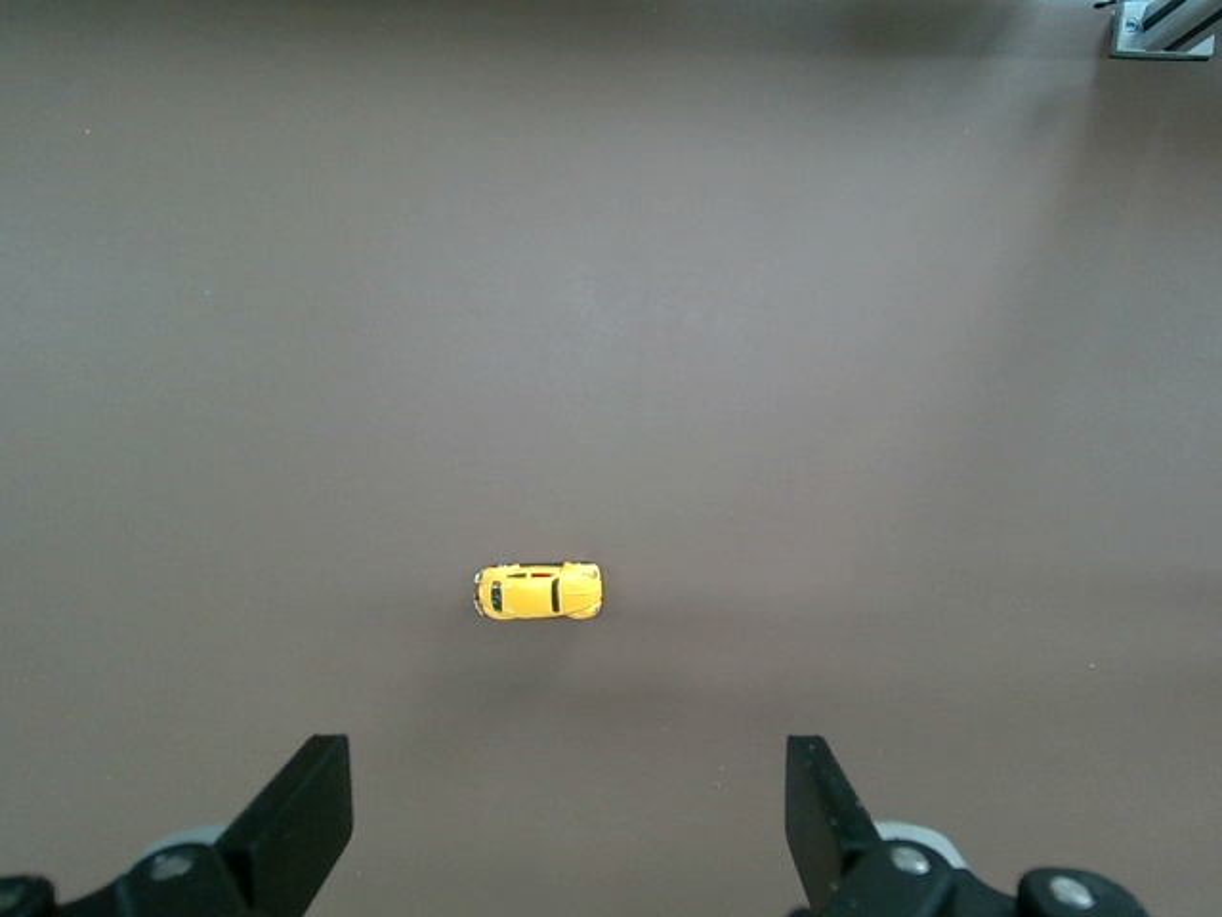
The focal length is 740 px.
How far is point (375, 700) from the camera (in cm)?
66.2
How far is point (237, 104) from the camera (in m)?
0.633
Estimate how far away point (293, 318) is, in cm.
64.3
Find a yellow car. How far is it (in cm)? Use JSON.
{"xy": [510, 591], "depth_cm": 62.1}
